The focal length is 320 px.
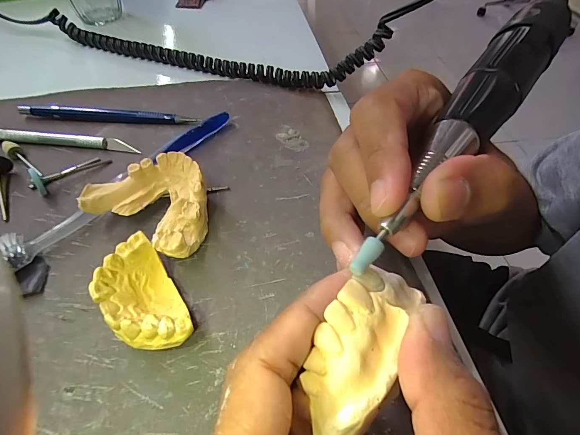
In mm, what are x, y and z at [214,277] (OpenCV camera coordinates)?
(-40, 32, 173)

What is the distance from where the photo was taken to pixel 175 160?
19.5 cm

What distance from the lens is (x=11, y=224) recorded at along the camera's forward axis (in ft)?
0.631

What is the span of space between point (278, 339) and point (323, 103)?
0.232m

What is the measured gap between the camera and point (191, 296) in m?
0.166

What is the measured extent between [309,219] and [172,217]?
0.261 ft

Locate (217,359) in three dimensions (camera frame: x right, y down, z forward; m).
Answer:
(-0.033, 0.064, 0.147)

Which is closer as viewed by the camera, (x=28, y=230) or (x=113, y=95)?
(x=28, y=230)

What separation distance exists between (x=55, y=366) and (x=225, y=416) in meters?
0.109

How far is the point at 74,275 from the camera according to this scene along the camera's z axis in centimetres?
17.2

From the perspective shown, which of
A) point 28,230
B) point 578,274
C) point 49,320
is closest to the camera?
point 49,320

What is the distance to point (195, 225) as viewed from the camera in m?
0.180

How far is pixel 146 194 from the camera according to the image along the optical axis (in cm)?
19.1

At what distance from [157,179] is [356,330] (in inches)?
5.99

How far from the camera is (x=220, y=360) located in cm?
14.7

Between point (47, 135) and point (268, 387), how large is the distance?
0.812 ft

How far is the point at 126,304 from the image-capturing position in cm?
14.7

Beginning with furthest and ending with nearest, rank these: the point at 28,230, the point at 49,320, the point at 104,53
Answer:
the point at 104,53 > the point at 28,230 > the point at 49,320

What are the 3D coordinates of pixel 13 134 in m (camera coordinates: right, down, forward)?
(-0.200, -0.060, 0.234)

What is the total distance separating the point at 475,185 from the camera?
0.106 m

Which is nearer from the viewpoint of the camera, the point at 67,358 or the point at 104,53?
the point at 67,358

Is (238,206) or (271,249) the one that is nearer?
(271,249)

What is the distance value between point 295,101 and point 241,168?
95 mm
